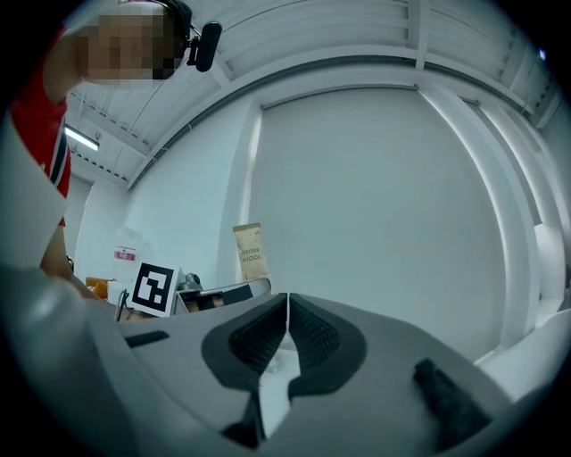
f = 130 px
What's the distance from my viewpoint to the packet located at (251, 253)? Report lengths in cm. Around 21.4 centimeters.
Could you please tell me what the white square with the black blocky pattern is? It is a printed fiducial marker, similar to an ArUco tag.
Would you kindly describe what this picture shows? A fisheye view past a black two-fingered gripper shows a grey surface with a few items on it, a person in a red top with a blurred face on the left, and a white-walled room behind.
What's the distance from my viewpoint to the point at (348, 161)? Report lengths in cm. Around 62.9 centimeters.
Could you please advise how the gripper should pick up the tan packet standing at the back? Gently, by its sides.
